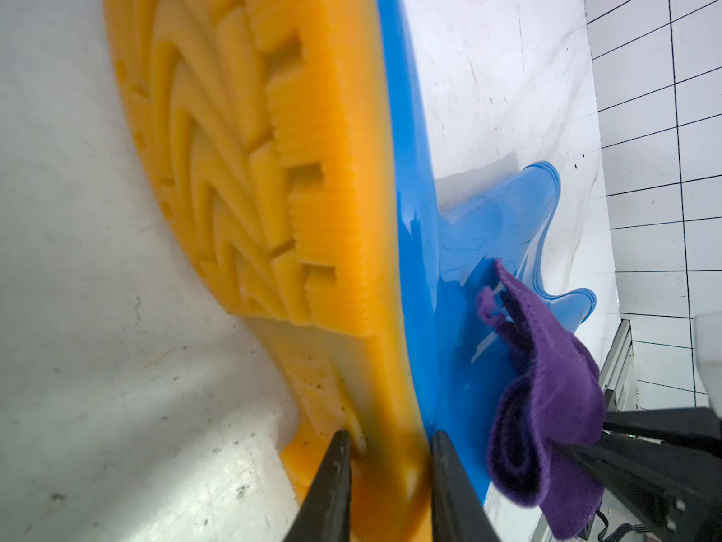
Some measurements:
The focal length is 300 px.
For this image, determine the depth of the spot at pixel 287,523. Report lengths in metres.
It's 0.123 m away.

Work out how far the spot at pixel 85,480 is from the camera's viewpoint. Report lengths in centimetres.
It's roughly 8.8 cm from the lens.

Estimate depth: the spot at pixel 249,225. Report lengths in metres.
Somewhere near 0.066 m.

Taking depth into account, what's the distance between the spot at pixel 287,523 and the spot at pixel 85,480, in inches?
I get 2.8 in.

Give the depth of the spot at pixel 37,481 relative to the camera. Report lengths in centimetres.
8.2 cm or so.

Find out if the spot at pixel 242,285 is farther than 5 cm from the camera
yes

